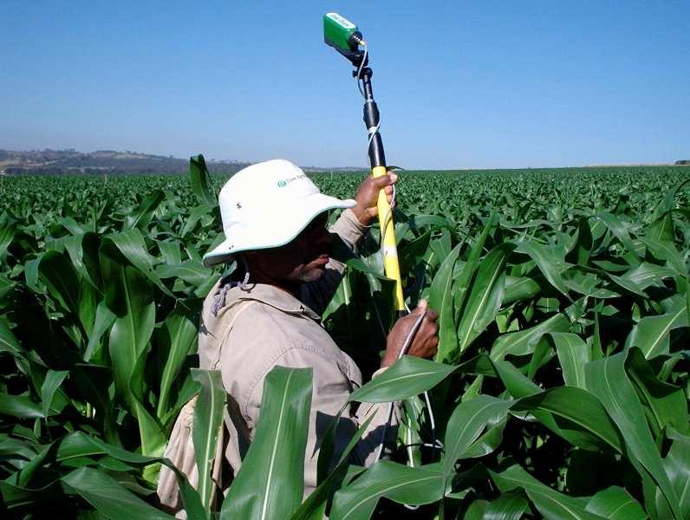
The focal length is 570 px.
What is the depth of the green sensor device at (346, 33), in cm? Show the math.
Endpoints: (322, 21), (364, 50)
Real span ≈ 17.9 cm
Span in the image = √((364 − 322)² + (50 − 21)²) = 51 px
Depth = focal length × real span ÷ span in the image = 570 × 17.9 ÷ 51 = 200.1 cm
